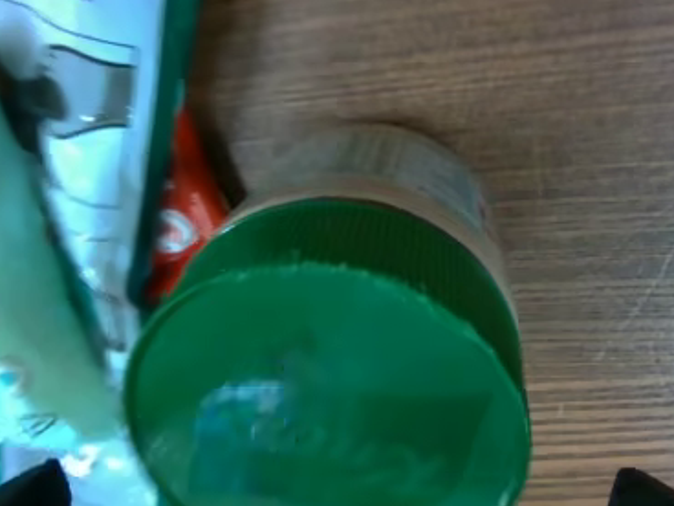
Q1. How far back from the lens is point 250,459? (in cm)
A1. about 9.7 cm

Q2. I'd like the distance from the camera to the green-lidded jar near 323,407. (in cm)
A2. about 9.0 cm

Q3. Depth to point 519,252, please. (in cm)
A3. about 16.3 cm

Q4. Is the camera more than 7.2 cm away from point 132,127? True or false?
A4. true

Q5. How far into the scene is point 489,235, counting from the camera? (in cm)
A5. about 12.5 cm

Q6. Distance of point 467,147 relative to the green-lidded jar near 323,407? (in cm)
A6. about 8.9 cm

Q7. What's the distance from my viewpoint to point 288,308? (in cm)
A7. about 8.3 cm

